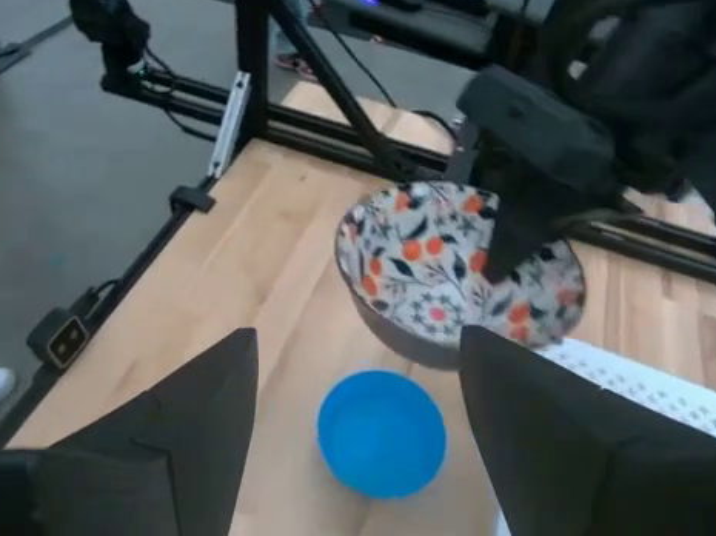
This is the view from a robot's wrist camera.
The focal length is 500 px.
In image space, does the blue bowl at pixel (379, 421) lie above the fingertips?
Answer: no
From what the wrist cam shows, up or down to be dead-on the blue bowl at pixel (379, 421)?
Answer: down
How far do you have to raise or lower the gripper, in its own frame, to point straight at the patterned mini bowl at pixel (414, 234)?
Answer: 3.2cm down
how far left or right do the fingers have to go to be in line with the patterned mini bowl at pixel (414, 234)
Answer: 4.7cm to the right
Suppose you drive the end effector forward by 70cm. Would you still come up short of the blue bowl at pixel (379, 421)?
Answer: no
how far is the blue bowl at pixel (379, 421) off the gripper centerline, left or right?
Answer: 5.3cm to the right
